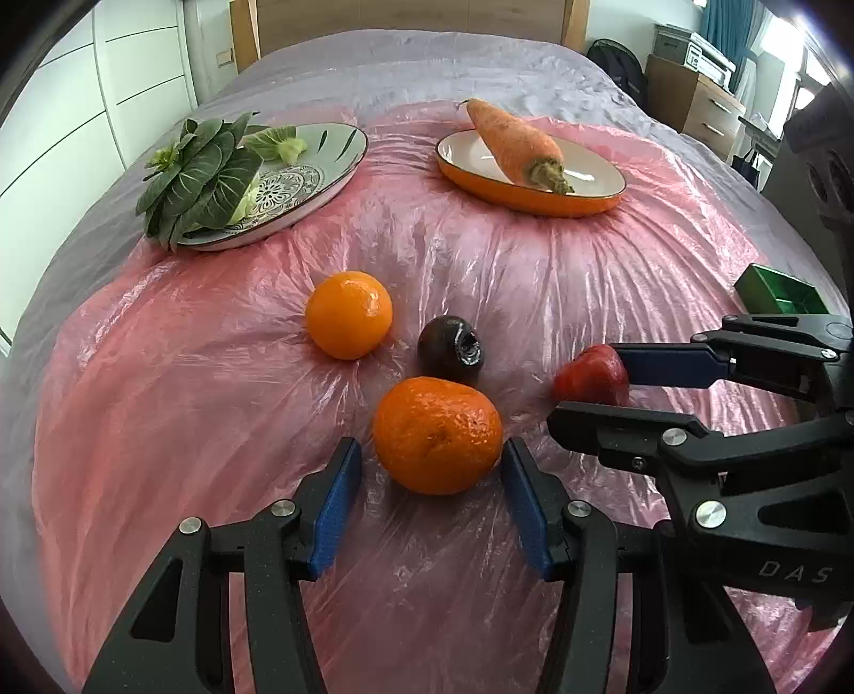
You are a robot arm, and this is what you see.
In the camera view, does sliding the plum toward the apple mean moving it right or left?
right
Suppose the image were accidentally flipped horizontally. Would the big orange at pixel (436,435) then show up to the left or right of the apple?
right
